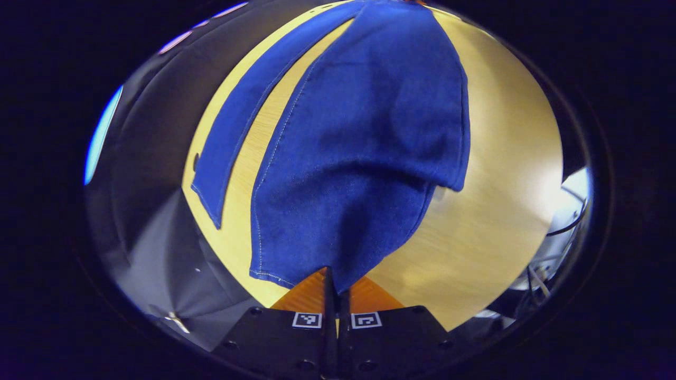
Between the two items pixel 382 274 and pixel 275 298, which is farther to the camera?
pixel 275 298

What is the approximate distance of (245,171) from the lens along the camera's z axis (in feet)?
0.68

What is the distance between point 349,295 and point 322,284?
22mm

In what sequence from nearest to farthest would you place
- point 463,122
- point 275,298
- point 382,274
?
point 463,122, point 382,274, point 275,298

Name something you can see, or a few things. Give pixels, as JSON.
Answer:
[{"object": "wooden table", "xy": [501, 158]}]

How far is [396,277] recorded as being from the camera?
0.12 m

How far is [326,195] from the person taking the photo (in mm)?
138

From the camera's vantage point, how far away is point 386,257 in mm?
123

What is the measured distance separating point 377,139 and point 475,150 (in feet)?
0.25

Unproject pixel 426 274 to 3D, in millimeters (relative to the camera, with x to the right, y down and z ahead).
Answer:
(72, 74, 108)

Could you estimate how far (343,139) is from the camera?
5.13 inches

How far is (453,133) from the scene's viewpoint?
8.8cm

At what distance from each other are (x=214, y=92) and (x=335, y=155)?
1.603ft

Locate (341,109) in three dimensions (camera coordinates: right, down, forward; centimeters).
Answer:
(0.3, -8.3, 13.1)

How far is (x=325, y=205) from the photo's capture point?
0.456 feet

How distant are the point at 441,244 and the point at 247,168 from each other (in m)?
0.24

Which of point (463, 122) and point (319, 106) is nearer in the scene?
point (463, 122)

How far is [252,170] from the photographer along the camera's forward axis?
199 millimetres
